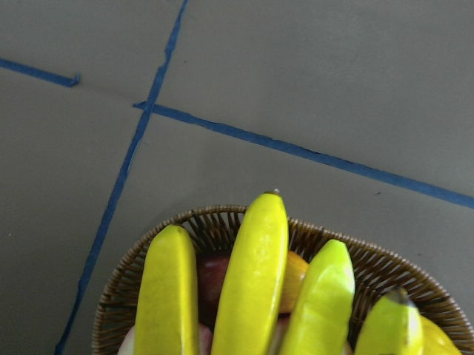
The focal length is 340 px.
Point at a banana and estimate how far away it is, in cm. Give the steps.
Position in the image: (249, 302)
Opposite edges: (227, 270), (282, 279)
Size in pixels = sqrt((282 - 227)^2 + (279 - 270)^2) = 56 px
Actual size ≈ 3.8 cm
Distance = focal length * actual size / size in pixels = 340 * 3.8 / 56 = 23.1 cm
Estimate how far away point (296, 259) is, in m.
0.28
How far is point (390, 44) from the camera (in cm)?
33.9
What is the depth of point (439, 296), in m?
0.27
